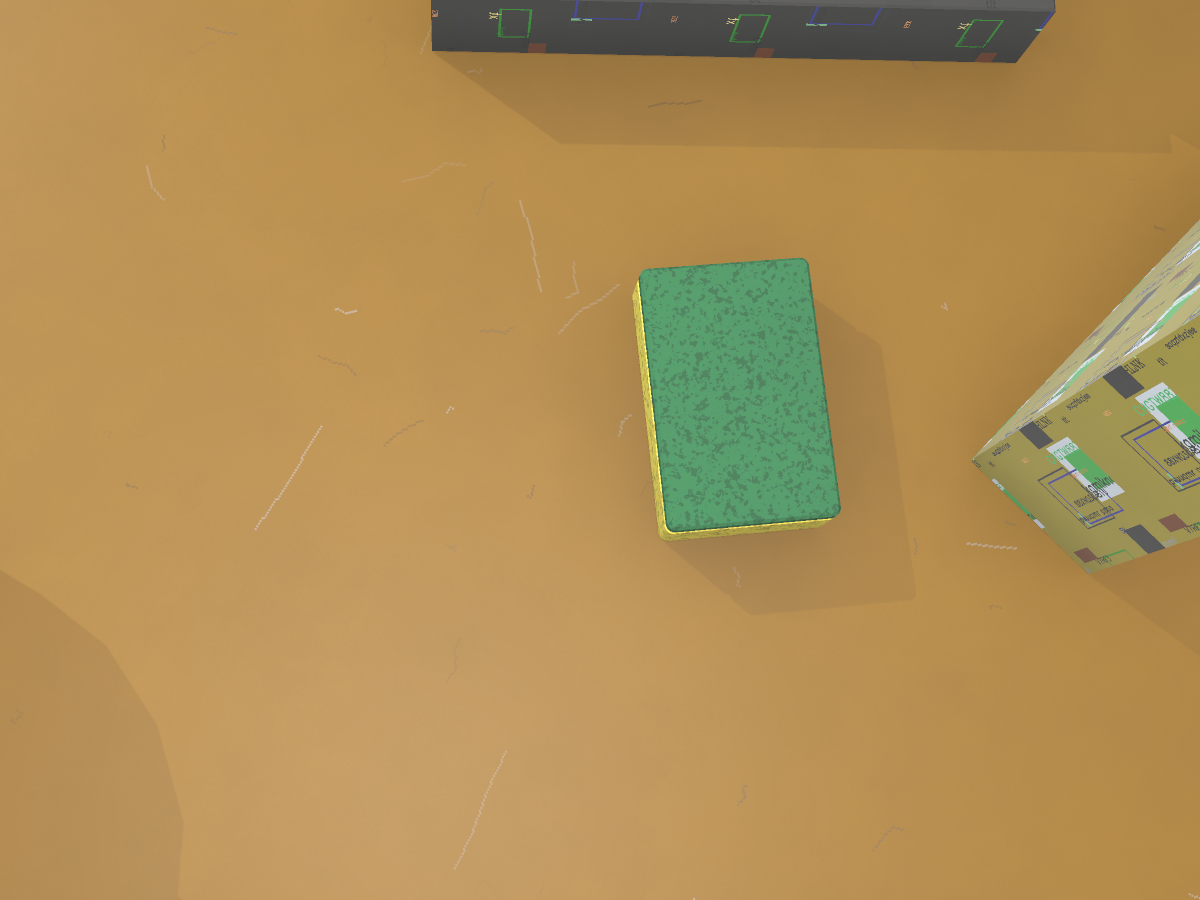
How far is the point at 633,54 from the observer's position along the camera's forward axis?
0.612 meters

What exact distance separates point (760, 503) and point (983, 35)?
0.630 feet

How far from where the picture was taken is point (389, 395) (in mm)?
580

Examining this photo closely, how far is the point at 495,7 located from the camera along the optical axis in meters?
0.573

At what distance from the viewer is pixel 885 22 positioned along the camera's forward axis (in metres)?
0.590

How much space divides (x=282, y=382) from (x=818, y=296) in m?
0.192

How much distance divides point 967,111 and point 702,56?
0.329ft

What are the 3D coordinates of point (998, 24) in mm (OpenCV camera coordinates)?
(141, -150, 594)

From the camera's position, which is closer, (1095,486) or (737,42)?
(1095,486)

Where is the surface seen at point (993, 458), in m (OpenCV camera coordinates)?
(0.135, 0.003, 0.577)

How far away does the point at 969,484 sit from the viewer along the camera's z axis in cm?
59.2

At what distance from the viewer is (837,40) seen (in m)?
0.604

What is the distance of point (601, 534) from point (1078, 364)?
169 millimetres

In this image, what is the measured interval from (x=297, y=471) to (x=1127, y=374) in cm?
27.3

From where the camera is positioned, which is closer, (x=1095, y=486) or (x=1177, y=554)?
(x=1095, y=486)

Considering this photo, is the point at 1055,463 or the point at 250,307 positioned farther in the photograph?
the point at 250,307

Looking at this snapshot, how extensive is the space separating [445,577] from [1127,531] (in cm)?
22.4

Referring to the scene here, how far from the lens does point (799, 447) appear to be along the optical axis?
1.844ft

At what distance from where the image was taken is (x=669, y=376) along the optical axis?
56.3 cm

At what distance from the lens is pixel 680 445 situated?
0.559 m

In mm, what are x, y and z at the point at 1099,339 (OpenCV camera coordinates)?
(168, -37, 565)
